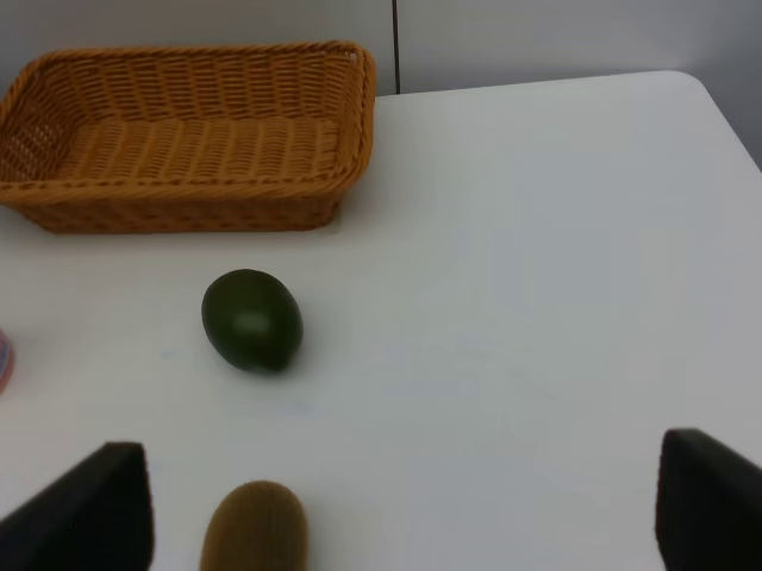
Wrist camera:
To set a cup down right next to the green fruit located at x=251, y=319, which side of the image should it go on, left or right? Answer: left
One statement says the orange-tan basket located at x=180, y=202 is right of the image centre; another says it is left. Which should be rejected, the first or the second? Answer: the first
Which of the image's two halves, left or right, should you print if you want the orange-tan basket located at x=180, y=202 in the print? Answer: left
